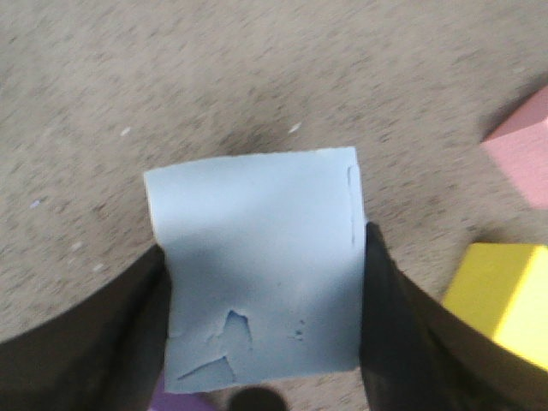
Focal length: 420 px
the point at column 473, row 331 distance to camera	3 inches
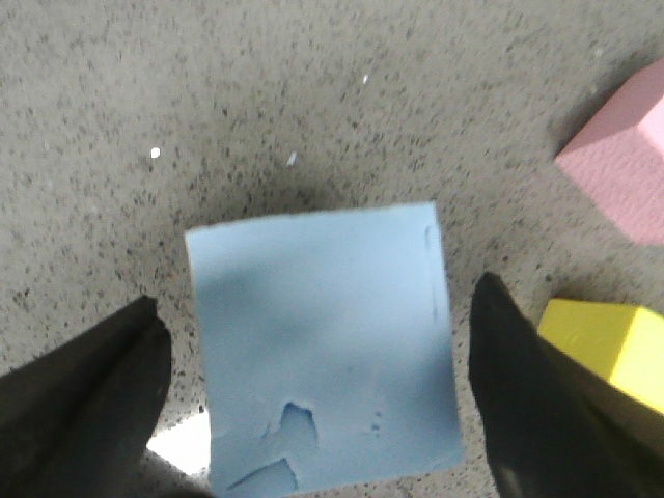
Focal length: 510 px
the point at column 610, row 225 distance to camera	10 inches
